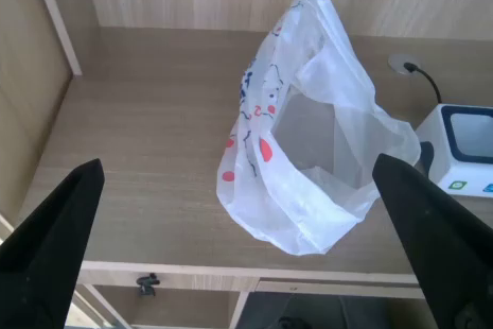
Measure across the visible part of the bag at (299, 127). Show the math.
Actual size ≈ 23.0 cm
Edges: (243, 75), (376, 197)
Apparent size = sqrt((376 - 243)^2 + (197 - 75)^2) = 180 px
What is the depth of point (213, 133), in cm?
52.9
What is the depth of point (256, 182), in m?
0.417
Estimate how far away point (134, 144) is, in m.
0.513
